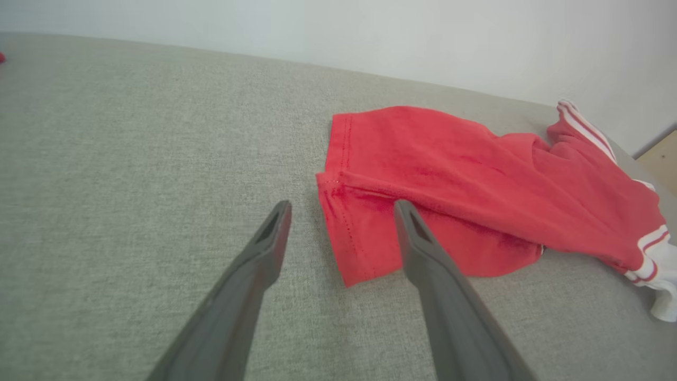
Operator: Estimate the true distance between point (563, 209) and point (104, 55). Use centimeters.
Robot: 43.9 cm
Operator: For this image, determine the depth of point (403, 180). Use centimeters.
Robot: 19.0 cm
Operator: Say how much deeper point (591, 179) sits than point (563, 209). Use centimeters.
Robot: 4.1 cm
Operator: What's the range from the camera to point (457, 164)? Use centimeters.
Robot: 20.5 cm
Operator: distance point (591, 179) and point (403, 180)
Use centimeters.
Robot: 21.3 cm
Operator: whether point (558, 270) is farther from the viewer than point (104, 55)
Yes or no?
Robot: no
Operator: So is point (285, 65) further from the camera than 10 cm, would you say? Yes or no?
Robot: yes
